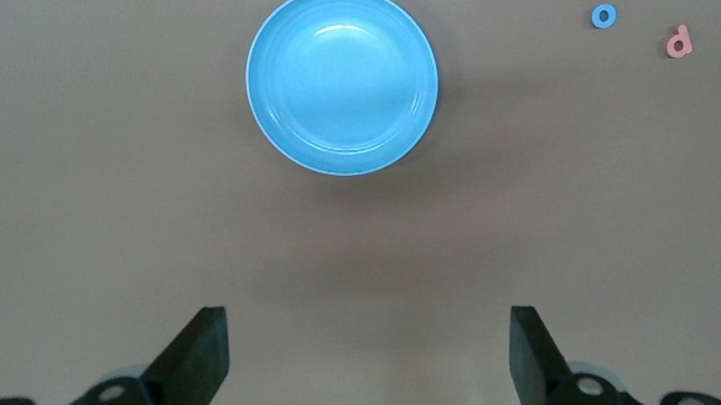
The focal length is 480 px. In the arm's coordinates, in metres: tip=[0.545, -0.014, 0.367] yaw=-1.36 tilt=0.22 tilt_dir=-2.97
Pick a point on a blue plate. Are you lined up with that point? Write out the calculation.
Blue plate: pixel (341, 81)
Going straight down, the gripper lands at: (392, 88)
Gap right in the picture ≈ -0.054 m
Gap up in the picture ≈ 0.009 m
Picture right, in the arm's axes = (cos(yaw), sin(yaw)) = (cos(-1.36), sin(-1.36)) = (0.209, -0.978)
Picture up, in the arm's axes = (-sin(yaw), cos(yaw)) = (0.978, 0.209)
Move = gap right * picture right + gap up * picture up = -0.054 * (0.209, -0.978) + 0.009 * (0.978, 0.209) = (-0.002, 0.055) m
Goal = tip + move = (0.545, -0.014) + (-0.002, 0.055) = (0.543, 0.041) m
Distance to move = sqrt((-0.002)^2 + 0.055^2) = 0.055 m
Lined up (within 0.02 m)? 0.055 >= 0.02, so no
